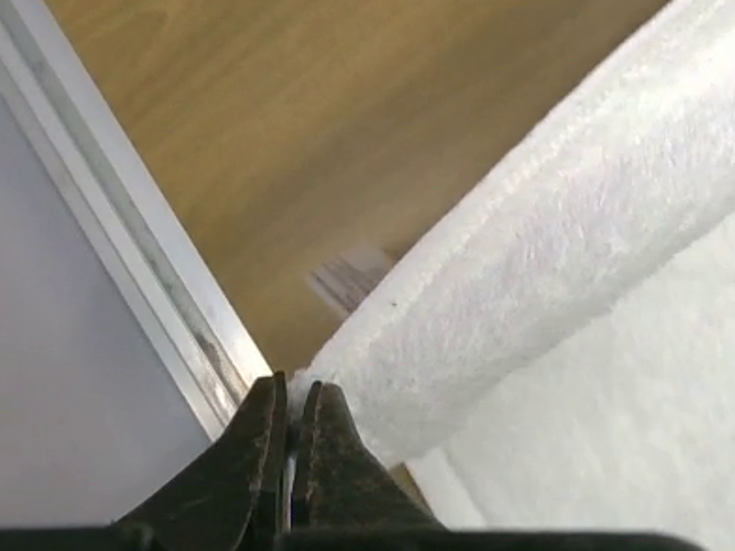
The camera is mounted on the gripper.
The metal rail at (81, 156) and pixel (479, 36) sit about 18.5 centimeters from each other.
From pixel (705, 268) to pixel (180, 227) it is 21.7 centimeters.
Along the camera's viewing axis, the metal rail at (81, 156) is 33.6 centimeters out.
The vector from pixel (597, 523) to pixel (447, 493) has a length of 6.1 centimeters.
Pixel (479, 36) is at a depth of 30.3 centimeters.
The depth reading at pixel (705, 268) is 29.4 centimeters.
